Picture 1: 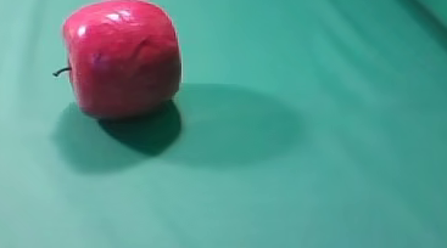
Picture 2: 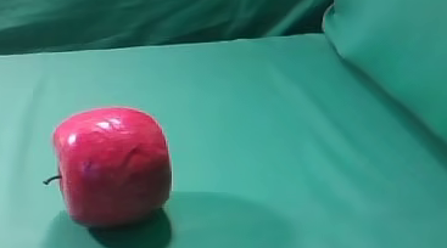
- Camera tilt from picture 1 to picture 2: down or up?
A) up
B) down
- A) up
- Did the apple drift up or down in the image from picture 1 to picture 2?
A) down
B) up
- A) down
